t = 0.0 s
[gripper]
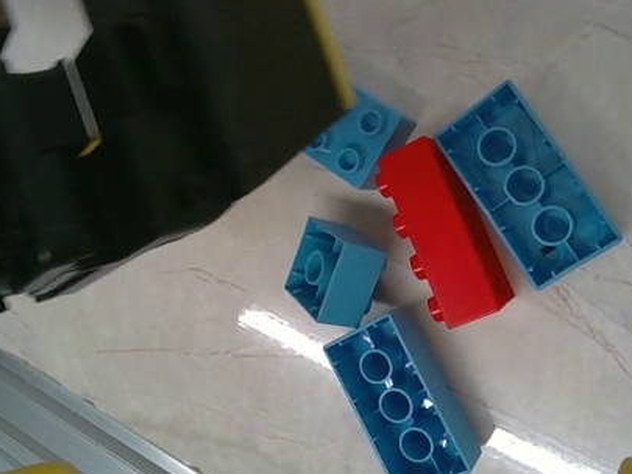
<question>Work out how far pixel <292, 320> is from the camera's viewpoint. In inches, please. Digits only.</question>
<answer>10.5</answer>
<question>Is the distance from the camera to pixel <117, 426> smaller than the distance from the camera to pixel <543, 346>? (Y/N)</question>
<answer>N</answer>
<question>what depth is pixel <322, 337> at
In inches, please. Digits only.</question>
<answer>10.2</answer>
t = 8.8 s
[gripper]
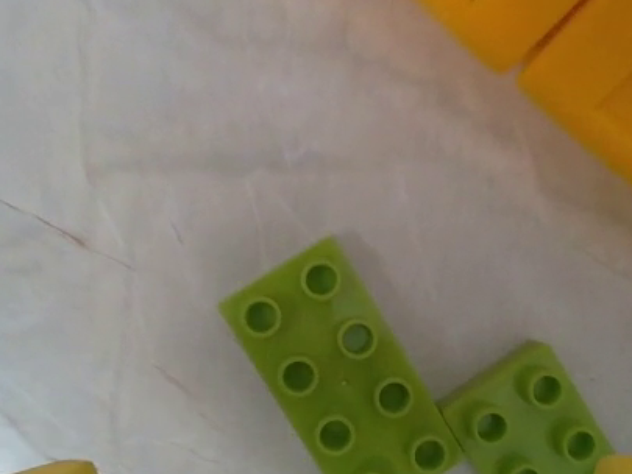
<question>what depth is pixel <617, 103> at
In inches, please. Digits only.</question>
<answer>4.9</answer>
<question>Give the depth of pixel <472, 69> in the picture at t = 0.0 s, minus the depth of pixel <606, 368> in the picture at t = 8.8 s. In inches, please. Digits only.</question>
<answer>2.8</answer>
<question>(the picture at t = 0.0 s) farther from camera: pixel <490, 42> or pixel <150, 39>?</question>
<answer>pixel <490, 42></answer>
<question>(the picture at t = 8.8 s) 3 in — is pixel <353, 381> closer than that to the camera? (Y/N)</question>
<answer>N</answer>
